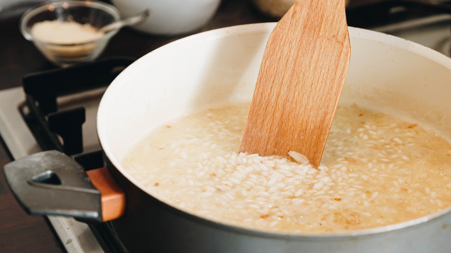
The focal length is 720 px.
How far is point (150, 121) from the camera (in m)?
0.665
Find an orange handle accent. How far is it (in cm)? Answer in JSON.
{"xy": [108, 193], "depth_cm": 45.7}
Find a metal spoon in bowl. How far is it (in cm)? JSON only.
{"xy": [126, 22], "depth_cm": 79.7}
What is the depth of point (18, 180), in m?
0.432
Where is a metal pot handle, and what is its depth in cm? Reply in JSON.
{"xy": [63, 188], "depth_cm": 43.4}
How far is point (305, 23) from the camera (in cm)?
59.9
